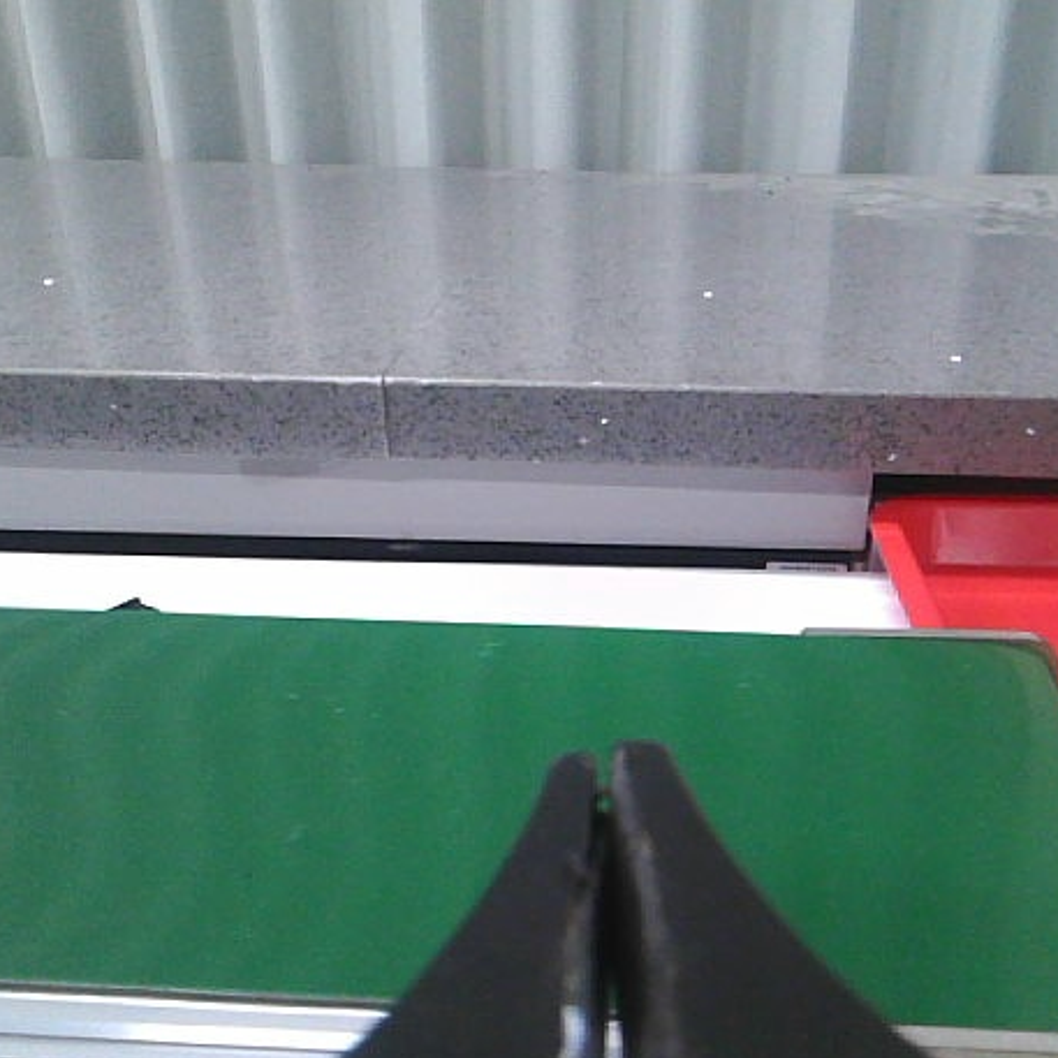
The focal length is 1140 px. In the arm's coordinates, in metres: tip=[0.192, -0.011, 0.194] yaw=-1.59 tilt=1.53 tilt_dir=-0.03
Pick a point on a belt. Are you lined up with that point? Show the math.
Belt: pixel (445, 788)
Where the gripper would land if it went straight down: below the image
Error right in the image ~ -0.041 m
Error up in the image ~ 0.148 m
Image right, in the arm's axes = (cos(yaw), sin(yaw)) = (cos(-1.59), sin(-1.59)) = (-0.019, -1.000)
Image up, in the arm's axes = (-sin(yaw), cos(yaw)) = (1.000, -0.019)
Move = error right * image right + error up * image up = -0.041 * (-0.019, -1.000) + 0.148 * (1.000, -0.019) = (0.149, 0.038) m
New position = tip + move = (0.192, -0.011) + (0.149, 0.038) = (0.341, 0.027) m
Length of the move = sqrt(0.149**2 + 0.038**2) = 0.154 m
Lined up (within 0.02 m)? 0.154 >= 0.02, so no
